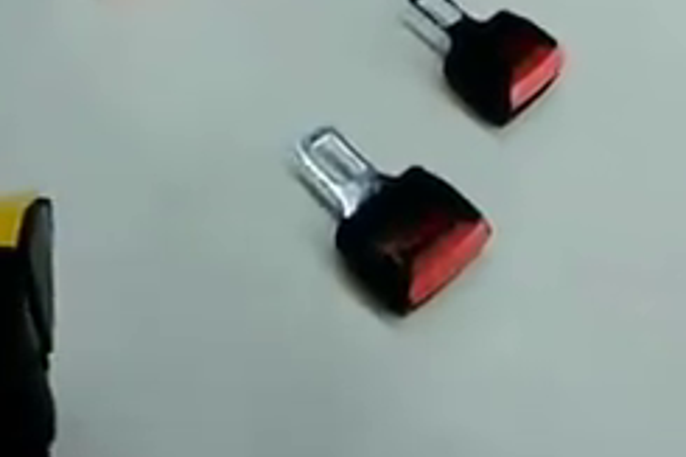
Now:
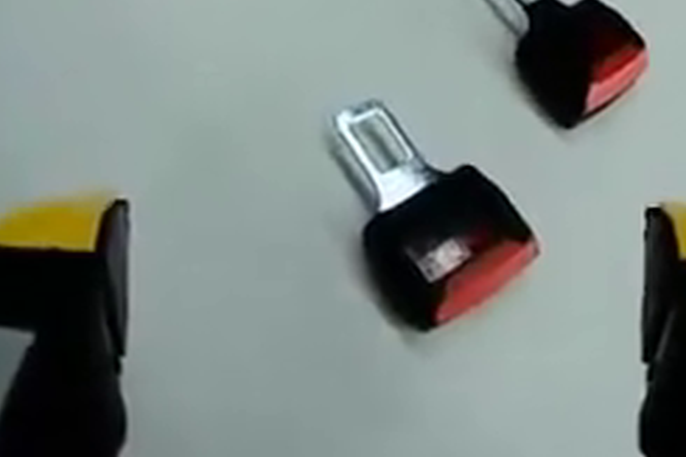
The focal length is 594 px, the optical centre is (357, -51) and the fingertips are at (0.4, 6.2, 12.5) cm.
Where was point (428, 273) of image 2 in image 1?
[399, 264]
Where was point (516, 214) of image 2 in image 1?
[466, 202]
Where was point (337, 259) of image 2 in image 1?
[312, 264]
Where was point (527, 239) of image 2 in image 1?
[479, 222]
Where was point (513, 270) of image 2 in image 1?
[471, 251]
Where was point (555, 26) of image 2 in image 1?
[474, 41]
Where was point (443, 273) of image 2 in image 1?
[410, 262]
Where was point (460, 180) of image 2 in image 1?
[411, 181]
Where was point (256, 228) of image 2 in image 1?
[238, 249]
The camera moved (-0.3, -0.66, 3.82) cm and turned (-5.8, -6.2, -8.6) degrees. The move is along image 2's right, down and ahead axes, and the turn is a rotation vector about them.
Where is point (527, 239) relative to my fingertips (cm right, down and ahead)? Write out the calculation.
Same point in image 1: (479, 222)
Lens distortion: too large to triangulate
Depth by eye: about 17.9 cm
Right of the camera: about 5.8 cm
Down from the camera: about 9.9 cm
From the fingertips = (right, down, depth) - fingertips = (5.8, 9.9, 17.9) - (0.4, 6.2, 12.5) = (5.4, 3.7, 5.4) cm
Between the fingers? no
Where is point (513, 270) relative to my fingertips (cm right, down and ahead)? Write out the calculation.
Same point in image 1: (471, 251)
Lens distortion: too large to triangulate
Depth by eye: about 17.5 cm
Right of the camera: about 5.3 cm
Down from the camera: about 10.9 cm
From the fingertips = (right, down, depth) - fingertips = (5.3, 10.9, 17.5) - (0.4, 6.2, 12.5) = (4.9, 4.7, 5.0) cm
Between the fingers? no
